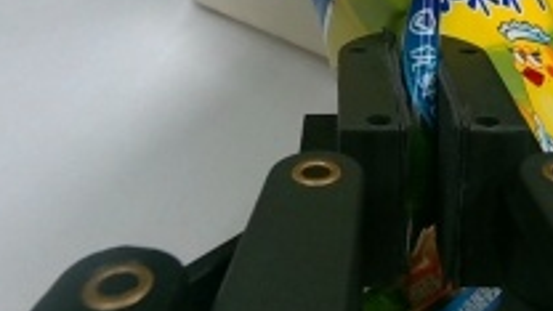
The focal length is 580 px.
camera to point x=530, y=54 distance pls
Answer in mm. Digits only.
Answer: 144
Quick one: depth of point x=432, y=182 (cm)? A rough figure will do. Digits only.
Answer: 10
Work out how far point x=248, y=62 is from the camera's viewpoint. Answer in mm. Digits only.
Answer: 346
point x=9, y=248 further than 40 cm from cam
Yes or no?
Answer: no
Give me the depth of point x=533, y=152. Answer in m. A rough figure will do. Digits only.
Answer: 0.08
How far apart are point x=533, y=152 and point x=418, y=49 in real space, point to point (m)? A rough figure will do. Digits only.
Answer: 0.03
